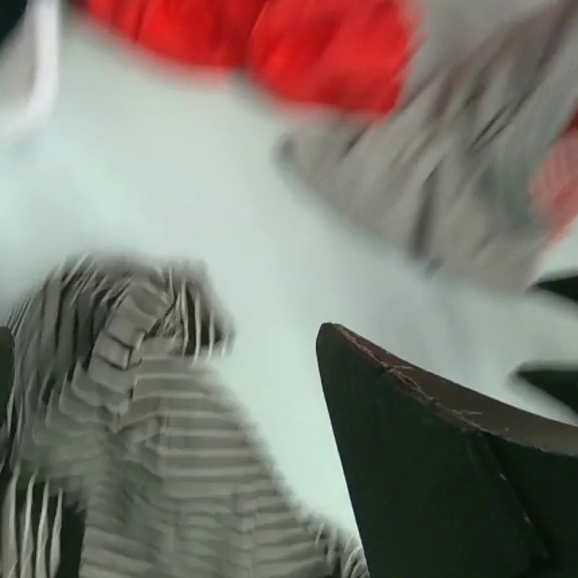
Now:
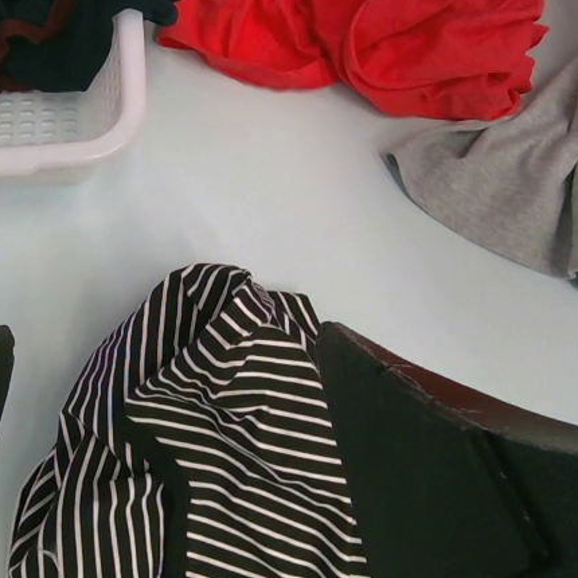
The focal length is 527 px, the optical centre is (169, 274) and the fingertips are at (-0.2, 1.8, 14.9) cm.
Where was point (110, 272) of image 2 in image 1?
[11, 251]
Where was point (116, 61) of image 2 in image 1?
[29, 31]
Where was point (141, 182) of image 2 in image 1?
[47, 161]
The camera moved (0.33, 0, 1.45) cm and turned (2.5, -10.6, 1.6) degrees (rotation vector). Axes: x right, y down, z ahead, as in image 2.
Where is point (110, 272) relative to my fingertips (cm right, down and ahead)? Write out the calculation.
Match in image 1: (11, 251)
Lens distortion: small
With the camera's turn undone = (11, 251) rotated by (-2.5, 10.6, -1.6) degrees = (113, 277)
Shift in y = 277 − 272 = 5 px, too small to triangulate
Estimated depth ≈ 37.0 cm
Right of the camera = (x − centre x) × depth / focal length = (110 − 169) × 37.0 / 527 = -4.1 cm
Down from the camera = (y − centre y) × depth / focal length = (272 − 274) × 37.0 / 527 = -0.1 cm
Offset = (right, down, depth) − fingertips = (-4.1, -0.1, 37.0) − (-0.2, 1.8, 14.9) = (-3.9, -1.9, 22.1) cm
Is that point where the fingertips would close? no
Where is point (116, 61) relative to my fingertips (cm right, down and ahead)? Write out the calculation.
Match in image 1: (29, 31)
Lens distortion: small
With the camera's turn undone = (29, 31) rotated by (-2.5, 10.6, -1.6) degrees = (125, 68)
Shift in x = 125 − 116 = 9 px, too small to triangulate
Estimated depth ≈ 32.2 cm
Right of the camera = (x − centre x) × depth / focal length = (116 − 169) × 32.2 / 527 = -3.2 cm
Down from the camera = (y − centre y) × depth / focal length = (61 − 274) × 32.2 / 527 = -13.0 cm
Offset = (right, down, depth) − fingertips = (-3.2, -13.0, 32.2) − (-0.2, 1.8, 14.9) = (-3.0, -14.8, 17.3) cm
Is that point where the fingertips would close? no
